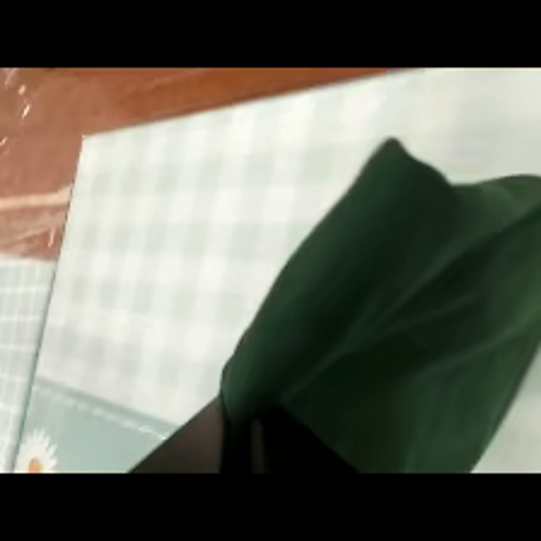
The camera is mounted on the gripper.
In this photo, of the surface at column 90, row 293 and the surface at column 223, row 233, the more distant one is the surface at column 90, row 293.
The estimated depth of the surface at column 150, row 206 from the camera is 72.3 centimetres.
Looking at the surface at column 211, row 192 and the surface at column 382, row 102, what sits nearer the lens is the surface at column 382, row 102.
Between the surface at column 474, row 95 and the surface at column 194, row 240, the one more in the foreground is the surface at column 474, row 95.
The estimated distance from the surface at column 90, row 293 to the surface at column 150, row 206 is 16.6 centimetres.
